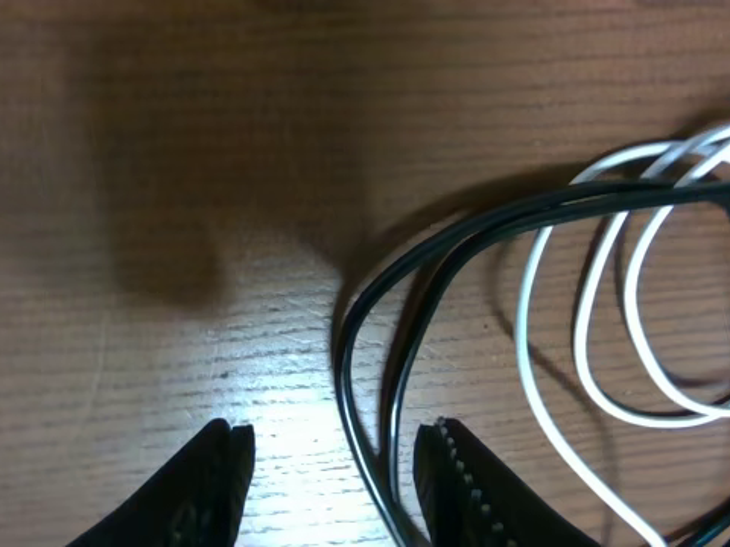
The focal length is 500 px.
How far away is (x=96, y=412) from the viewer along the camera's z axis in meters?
0.120

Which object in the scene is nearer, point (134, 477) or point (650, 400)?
point (134, 477)

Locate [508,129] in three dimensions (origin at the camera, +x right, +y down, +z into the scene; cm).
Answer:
(3.5, -3.6, 12.4)

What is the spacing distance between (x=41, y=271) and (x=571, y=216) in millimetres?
128

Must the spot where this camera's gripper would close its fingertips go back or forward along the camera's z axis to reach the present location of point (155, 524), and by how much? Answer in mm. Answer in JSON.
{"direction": "back", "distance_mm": 38}

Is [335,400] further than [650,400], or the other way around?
[650,400]

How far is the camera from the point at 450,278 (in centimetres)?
12.8

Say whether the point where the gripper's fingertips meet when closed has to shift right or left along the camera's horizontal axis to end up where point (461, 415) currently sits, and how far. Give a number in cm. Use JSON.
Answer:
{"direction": "right", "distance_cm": 3.4}

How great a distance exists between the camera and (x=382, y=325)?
0.428ft

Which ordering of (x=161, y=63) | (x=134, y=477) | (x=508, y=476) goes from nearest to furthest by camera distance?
(x=508, y=476) < (x=161, y=63) < (x=134, y=477)

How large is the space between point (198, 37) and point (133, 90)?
1.8 cm

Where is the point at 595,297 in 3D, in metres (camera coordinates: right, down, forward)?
(0.065, 0.007, 0.143)

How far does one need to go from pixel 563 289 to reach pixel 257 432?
0.302 ft

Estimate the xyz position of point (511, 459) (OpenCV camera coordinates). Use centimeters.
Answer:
(4.4, 5.6, 15.1)

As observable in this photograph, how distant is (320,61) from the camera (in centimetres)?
11.1

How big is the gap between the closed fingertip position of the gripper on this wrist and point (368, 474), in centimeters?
4.9

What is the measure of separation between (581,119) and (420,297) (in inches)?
2.39

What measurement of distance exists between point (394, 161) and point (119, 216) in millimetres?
65

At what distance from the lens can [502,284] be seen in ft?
0.443

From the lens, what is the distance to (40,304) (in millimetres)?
110

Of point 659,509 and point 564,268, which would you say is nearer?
point 564,268

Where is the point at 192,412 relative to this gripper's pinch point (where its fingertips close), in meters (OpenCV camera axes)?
(-0.038, 0.002, 0.030)

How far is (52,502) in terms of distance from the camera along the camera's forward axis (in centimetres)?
12.3

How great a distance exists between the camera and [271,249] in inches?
4.68

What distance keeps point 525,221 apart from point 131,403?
4.31 inches

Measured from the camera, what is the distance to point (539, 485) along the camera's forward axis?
156 millimetres

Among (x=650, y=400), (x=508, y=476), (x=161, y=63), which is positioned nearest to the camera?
(x=508, y=476)
